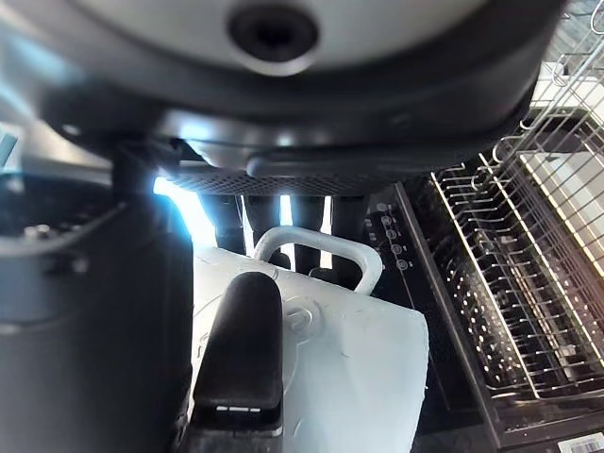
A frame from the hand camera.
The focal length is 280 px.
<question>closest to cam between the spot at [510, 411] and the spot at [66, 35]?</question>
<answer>the spot at [66, 35]</answer>
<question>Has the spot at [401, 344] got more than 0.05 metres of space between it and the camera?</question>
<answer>yes</answer>
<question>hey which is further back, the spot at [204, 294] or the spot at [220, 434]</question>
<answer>the spot at [204, 294]</answer>
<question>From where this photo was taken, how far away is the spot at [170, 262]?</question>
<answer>0.059 metres</answer>
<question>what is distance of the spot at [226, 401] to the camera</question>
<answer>0.065 metres</answer>
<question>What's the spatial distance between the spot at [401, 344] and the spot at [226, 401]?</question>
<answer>0.065 metres</answer>
